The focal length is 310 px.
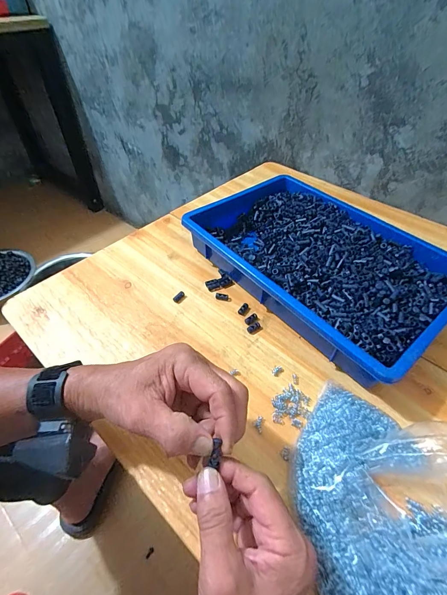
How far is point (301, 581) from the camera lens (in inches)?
7.38

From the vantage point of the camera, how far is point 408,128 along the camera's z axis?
534 mm

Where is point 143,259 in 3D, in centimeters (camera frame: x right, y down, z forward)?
(-13.2, -6.3, 51.1)

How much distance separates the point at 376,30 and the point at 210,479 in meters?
0.661

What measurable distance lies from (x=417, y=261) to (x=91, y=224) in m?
1.592

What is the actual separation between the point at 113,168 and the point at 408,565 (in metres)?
1.471

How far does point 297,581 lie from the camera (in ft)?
0.613

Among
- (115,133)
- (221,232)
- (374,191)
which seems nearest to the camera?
(221,232)

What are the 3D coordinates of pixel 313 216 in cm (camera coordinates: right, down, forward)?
(15.0, -13.5, 51.5)

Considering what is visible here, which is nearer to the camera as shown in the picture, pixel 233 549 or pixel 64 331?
pixel 233 549

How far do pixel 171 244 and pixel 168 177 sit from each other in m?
0.663

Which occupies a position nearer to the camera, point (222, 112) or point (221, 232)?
point (221, 232)

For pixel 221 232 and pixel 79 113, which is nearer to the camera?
pixel 221 232

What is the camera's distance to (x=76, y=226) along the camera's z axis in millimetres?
1667

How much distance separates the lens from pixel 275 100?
0.659 metres

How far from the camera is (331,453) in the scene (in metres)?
0.287

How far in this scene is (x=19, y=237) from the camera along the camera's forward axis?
5.478 ft

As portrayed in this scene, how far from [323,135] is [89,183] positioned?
1.348 meters

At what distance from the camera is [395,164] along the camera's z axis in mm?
580

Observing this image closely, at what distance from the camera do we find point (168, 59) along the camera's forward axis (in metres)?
0.794

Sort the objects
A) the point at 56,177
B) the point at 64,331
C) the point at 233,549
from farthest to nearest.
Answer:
the point at 56,177 > the point at 64,331 > the point at 233,549

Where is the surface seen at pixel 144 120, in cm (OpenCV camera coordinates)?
(-26.1, -58.3, 101.5)

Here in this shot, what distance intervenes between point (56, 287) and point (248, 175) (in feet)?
1.591
